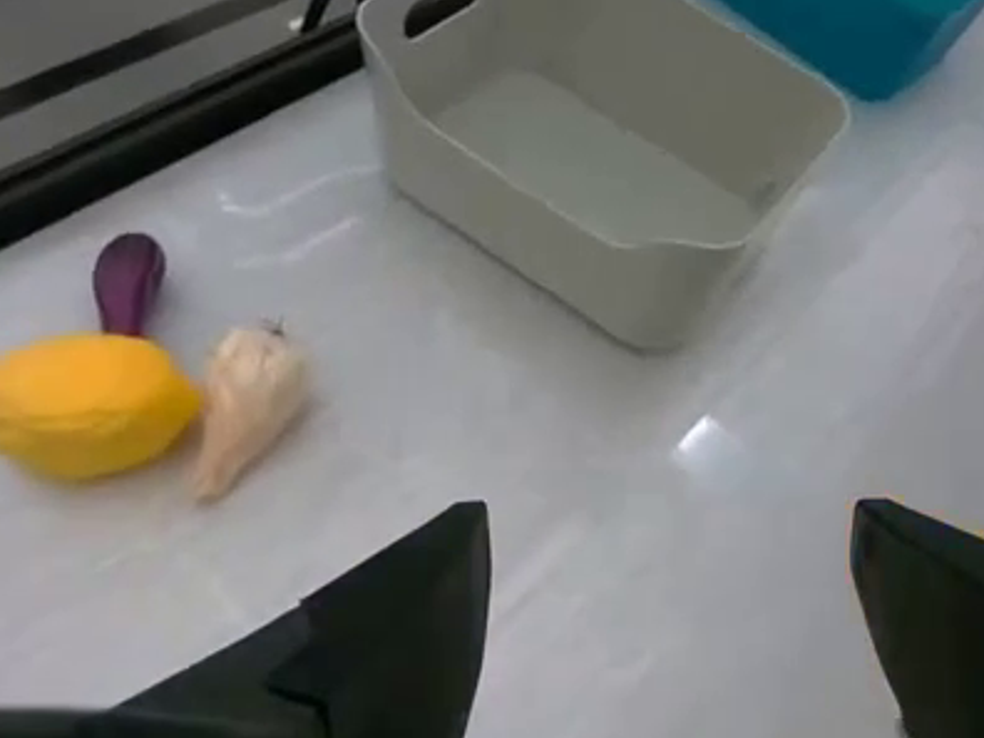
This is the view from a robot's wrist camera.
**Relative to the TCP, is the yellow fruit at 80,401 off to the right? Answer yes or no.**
no

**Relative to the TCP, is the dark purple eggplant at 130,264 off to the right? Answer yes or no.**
no

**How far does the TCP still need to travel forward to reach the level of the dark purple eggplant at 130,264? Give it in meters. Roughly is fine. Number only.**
0.23

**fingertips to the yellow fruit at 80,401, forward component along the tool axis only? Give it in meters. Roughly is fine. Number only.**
0.16

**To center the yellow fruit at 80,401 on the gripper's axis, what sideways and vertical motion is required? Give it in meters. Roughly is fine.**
0.19 to the left / 0.04 down

